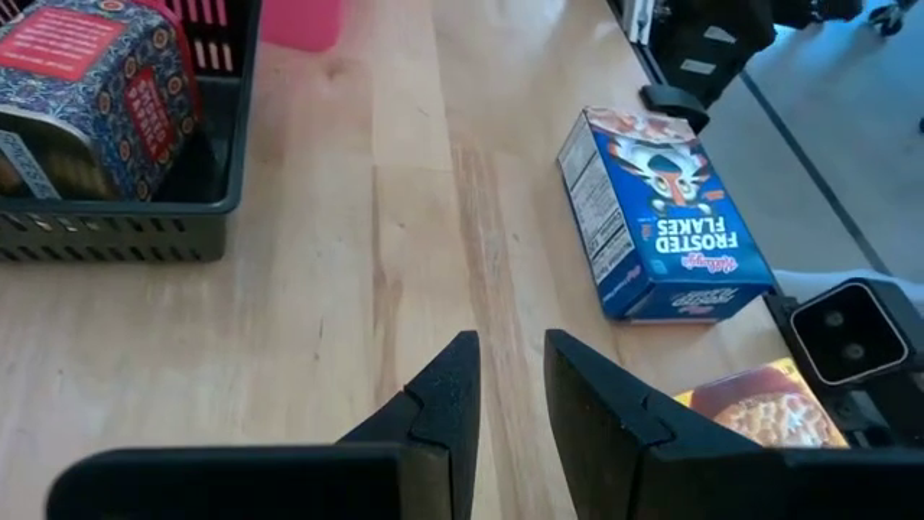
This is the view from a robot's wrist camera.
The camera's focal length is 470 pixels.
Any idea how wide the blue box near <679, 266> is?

8.1 cm

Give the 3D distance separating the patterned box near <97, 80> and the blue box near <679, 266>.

24.2 cm

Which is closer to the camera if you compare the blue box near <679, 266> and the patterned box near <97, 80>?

the patterned box

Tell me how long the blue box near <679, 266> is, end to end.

12.3 cm

